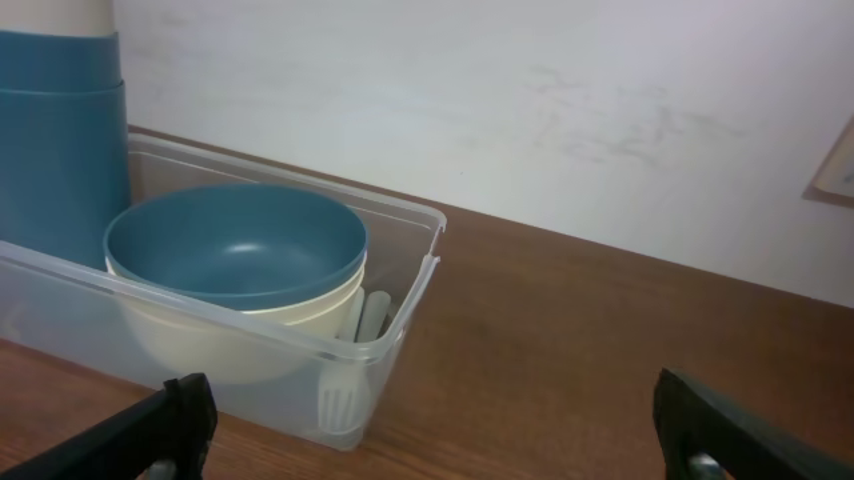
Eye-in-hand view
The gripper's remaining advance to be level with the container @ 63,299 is five inches.
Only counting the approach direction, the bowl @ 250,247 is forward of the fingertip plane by ten inches.
